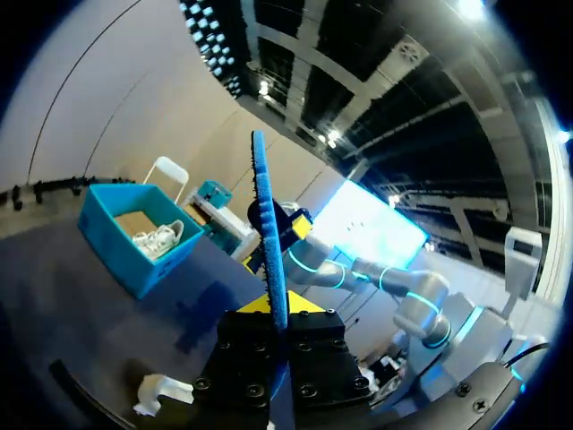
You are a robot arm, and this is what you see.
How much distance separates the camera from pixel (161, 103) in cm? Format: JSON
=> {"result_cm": 149}
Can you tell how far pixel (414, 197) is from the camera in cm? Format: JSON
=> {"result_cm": 533}
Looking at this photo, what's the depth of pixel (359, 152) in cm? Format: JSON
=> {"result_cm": 588}
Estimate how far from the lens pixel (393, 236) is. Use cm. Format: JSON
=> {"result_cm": 153}
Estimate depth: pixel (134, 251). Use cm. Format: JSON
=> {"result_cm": 32}
